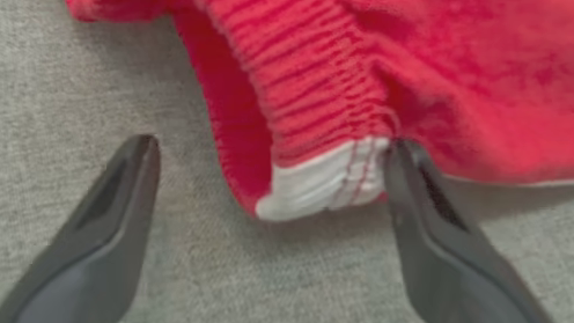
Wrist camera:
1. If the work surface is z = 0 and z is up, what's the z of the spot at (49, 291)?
3.9 cm
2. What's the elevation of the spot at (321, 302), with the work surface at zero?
0.0 cm
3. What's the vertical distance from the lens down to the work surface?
11.5 cm
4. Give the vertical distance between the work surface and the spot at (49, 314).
4.0 cm
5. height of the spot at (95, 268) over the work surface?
3.7 cm
